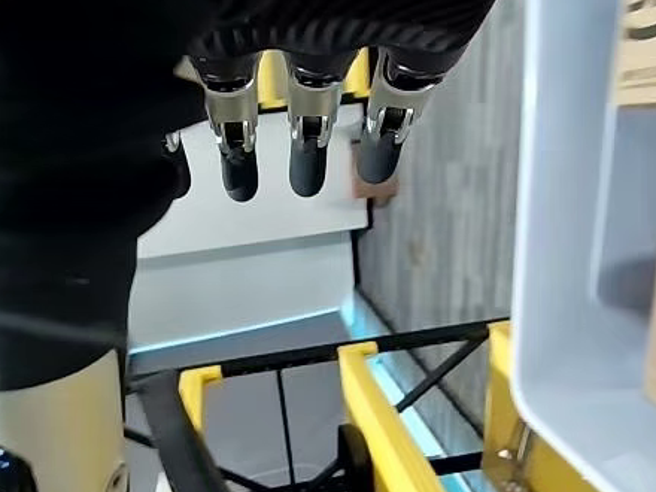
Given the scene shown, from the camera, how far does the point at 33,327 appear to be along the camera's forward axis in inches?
2.27

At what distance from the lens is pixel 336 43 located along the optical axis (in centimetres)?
8.2

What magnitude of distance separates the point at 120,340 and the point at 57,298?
0.56 inches

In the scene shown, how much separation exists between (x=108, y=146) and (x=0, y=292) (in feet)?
0.073

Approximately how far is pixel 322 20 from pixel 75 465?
81mm

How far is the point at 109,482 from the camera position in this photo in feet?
0.255

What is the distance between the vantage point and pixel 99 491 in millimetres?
76

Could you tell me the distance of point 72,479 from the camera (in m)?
0.071

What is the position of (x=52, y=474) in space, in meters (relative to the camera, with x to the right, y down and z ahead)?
(-0.043, 0.036, 0.069)

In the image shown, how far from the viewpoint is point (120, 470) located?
0.080 meters

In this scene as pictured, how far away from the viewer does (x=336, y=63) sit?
131 millimetres

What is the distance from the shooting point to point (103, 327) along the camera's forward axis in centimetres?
6.5

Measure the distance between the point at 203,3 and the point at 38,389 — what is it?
5.5 centimetres

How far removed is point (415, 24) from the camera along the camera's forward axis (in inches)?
3.17

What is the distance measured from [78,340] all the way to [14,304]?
10 mm

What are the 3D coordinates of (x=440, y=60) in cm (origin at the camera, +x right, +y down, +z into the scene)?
(2.6, -4.3, 11.4)

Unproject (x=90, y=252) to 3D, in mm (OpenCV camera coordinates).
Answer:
(-30, 1, 58)

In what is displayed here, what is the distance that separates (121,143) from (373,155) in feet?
0.420
